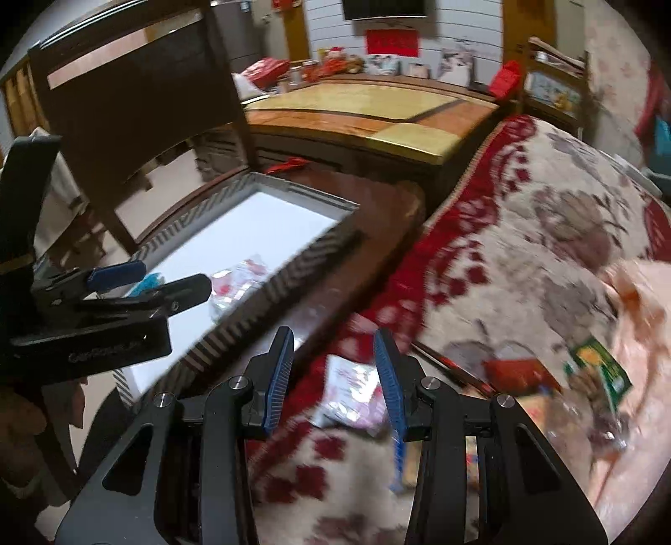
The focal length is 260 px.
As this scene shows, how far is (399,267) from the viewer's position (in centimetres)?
30.1

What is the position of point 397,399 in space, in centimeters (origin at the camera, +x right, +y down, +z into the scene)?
(2.2, 4.2, 7.7)

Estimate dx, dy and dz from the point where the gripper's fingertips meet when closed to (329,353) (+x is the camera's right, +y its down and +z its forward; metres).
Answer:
(-0.004, 0.038, 0.107)

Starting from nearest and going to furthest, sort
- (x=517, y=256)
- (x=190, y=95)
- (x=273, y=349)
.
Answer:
(x=273, y=349) < (x=517, y=256) < (x=190, y=95)

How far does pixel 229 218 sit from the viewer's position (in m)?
0.375

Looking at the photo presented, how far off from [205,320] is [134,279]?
99 millimetres

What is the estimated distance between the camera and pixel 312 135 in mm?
601

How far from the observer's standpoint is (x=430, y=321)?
238 mm

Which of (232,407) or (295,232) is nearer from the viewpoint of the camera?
(232,407)

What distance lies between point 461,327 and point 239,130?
515mm

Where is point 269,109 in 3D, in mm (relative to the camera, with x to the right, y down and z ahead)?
(-245, -641, 836)

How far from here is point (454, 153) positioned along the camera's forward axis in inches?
18.87

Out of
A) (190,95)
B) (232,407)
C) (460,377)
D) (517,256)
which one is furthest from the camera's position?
(190,95)

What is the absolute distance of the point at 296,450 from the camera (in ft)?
0.578

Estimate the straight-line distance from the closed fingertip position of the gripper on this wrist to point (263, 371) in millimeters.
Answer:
50

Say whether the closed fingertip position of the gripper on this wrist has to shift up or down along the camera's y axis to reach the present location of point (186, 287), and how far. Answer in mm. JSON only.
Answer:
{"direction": "up", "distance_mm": 29}

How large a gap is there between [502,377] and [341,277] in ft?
0.604

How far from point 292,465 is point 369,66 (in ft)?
7.755

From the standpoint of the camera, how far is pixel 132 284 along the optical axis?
299mm

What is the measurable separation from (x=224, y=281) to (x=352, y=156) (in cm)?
47.0

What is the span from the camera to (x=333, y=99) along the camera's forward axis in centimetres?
80.5

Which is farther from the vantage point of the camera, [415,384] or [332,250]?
[332,250]

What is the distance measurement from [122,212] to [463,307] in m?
2.169

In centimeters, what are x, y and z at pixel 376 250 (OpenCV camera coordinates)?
(5.1, -2.7, 29.2)

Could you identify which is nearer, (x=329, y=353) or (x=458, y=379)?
(x=458, y=379)

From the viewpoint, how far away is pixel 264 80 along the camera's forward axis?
1136 mm

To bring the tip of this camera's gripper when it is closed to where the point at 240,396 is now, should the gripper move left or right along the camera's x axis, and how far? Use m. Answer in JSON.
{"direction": "left", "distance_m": 0.030}
